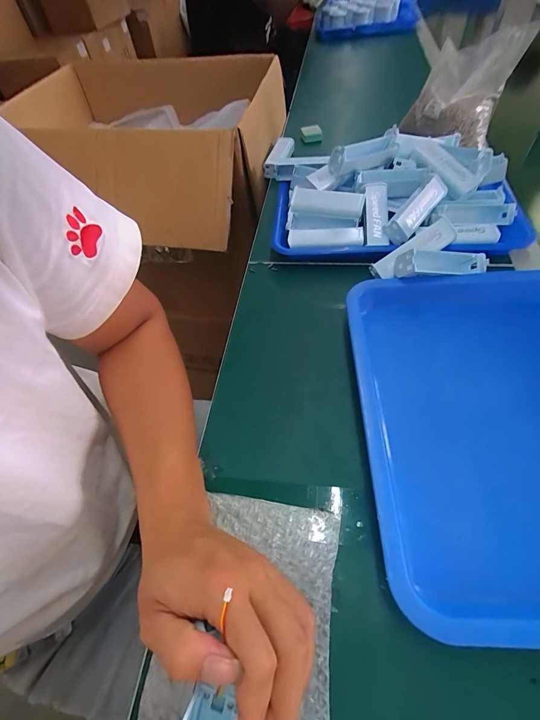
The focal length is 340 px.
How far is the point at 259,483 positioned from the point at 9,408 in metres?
0.196

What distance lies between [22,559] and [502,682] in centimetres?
34.3

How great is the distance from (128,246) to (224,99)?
0.856 meters

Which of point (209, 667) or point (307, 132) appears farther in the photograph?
point (307, 132)

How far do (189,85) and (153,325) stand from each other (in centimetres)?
98.4

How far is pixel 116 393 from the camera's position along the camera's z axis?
0.304 metres

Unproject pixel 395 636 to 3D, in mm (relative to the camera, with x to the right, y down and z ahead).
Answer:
(86, 189, 234)

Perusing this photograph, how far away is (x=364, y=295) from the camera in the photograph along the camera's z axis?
39.3 cm

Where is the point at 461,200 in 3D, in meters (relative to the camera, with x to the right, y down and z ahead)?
(0.265, -0.221, 0.474)

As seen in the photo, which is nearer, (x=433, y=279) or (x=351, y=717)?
(x=351, y=717)

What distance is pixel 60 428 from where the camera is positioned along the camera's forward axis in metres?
0.265

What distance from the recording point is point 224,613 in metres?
0.182

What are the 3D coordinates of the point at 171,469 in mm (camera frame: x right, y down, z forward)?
(-80, 89, 279)

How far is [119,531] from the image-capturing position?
0.341 metres

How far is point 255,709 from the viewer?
0.164 metres

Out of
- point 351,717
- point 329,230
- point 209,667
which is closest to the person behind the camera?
point 209,667

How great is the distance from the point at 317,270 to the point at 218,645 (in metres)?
0.414

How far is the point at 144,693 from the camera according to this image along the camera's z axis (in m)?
0.226

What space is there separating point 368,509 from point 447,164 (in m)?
0.466

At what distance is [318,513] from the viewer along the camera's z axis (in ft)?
0.945

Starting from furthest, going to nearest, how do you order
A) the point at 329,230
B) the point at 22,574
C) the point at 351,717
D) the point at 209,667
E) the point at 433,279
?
the point at 329,230
the point at 433,279
the point at 22,574
the point at 351,717
the point at 209,667

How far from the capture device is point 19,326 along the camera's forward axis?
0.214m

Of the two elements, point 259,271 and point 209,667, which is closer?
point 209,667
